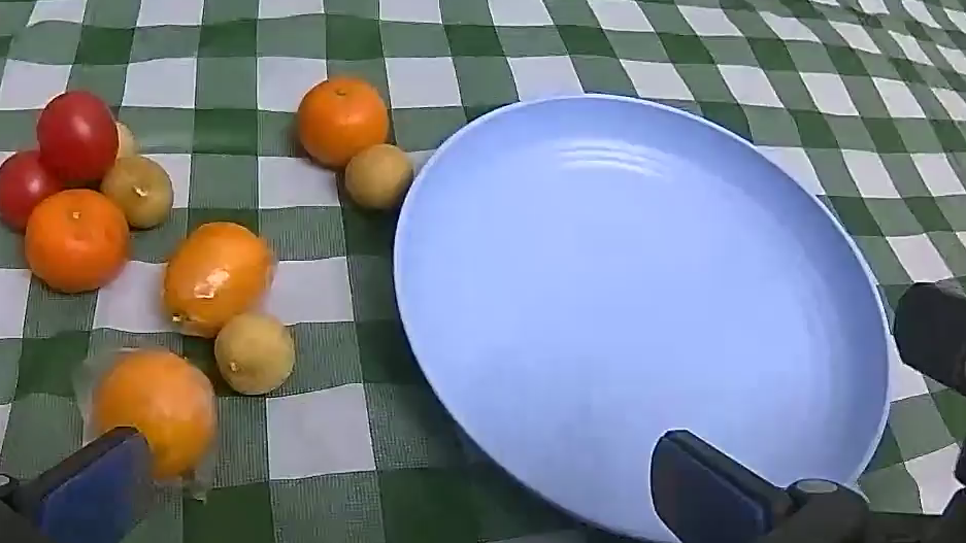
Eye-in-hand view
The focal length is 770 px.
Which side of the orange at pixel x=75, y=230, left or right in the image, would need padding to protect it from a sideways knock against the small fruit at pixel x=253, y=346?
right
When the small fruit at pixel x=253, y=346 is spotted after the orange at pixel x=75, y=230 during a straight side-to-side glance across the photo, toward which side, left or right, is the glance moving?
right
